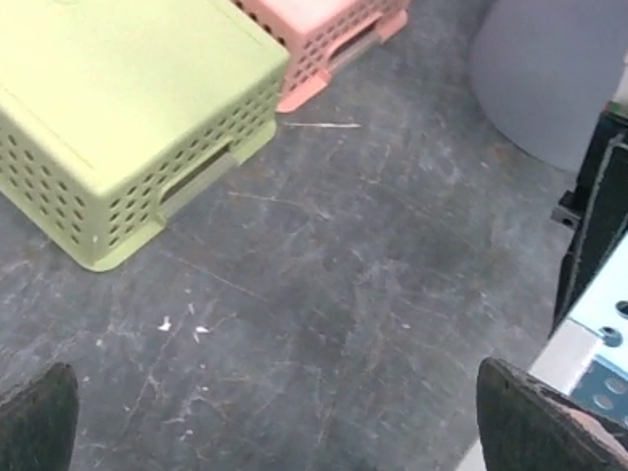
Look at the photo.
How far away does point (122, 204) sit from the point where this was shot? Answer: ~44.7 centimeters.
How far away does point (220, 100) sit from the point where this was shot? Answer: ~47.6 centimeters.
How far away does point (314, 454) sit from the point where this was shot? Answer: ~46.1 centimeters.
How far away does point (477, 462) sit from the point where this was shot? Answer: ~18.5 centimeters.
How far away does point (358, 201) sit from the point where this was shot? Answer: ~57.6 centimeters.
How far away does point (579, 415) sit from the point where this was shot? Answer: ~10.8 centimeters.
